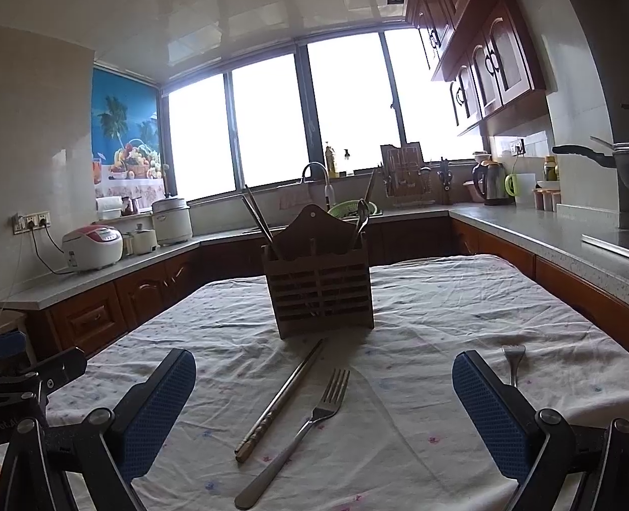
Q1. Say how far point (x=496, y=215) is from point (x=250, y=209). [inches]
A1. ~38.1in

Q2. Which one's further back, point (x=516, y=229) or point (x=568, y=402)?
A2. point (x=516, y=229)

Q3. How far do you reckon point (x=332, y=170) is from point (x=360, y=184), in inches?
A3. ~8.7in

Q4. For point (x=332, y=170) and point (x=250, y=209), whose distance to the camera is larger?
A4. point (x=332, y=170)

